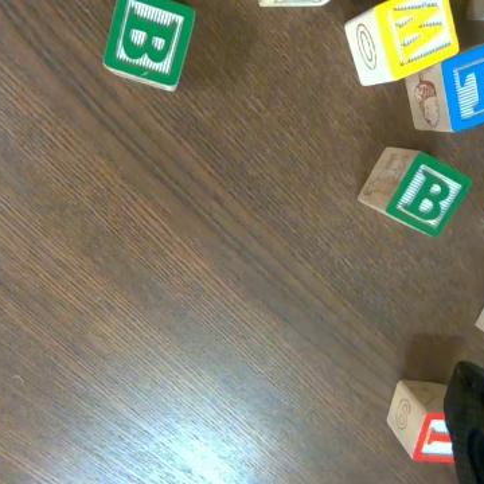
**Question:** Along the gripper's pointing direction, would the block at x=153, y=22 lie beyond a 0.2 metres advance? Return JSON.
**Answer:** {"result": false}

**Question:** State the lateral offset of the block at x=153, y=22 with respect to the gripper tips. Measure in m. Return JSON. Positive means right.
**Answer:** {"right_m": -0.019}

